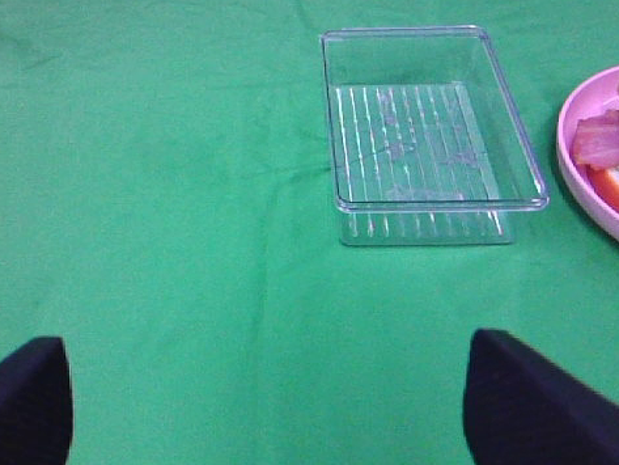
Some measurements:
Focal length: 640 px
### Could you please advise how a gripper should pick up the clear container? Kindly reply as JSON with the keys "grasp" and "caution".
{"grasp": "Pinch one side wall at the rim and lift slowly, keeping it level", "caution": "Use gentle force, as thin clear plastic may flex or crack"}

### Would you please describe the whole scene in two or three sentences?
An empty, transparent rectangular container with a ridged base sits on a surface covered by green cloth. At the right edge, part of a round pink dish is visible, holding a pinkish item and something orange. Dark, blurry shapes, probably the gripper's fingers, show in the two lower corners.

### How much distance lies between point (228, 299) and the tray at (425, 132), point to point? (Unit: centimetres) Answer in a sentence.
They're about 21.6 cm apart.

### how far away is the tray at (425, 132) from the camera in this shot
(Unit: centimetres) Answer in a sentence.
It's about 51.9 cm away.

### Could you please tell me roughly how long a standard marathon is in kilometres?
About 42.2 kilometres

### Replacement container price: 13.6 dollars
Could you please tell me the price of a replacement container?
13.6 dollars

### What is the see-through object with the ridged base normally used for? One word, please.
Storage

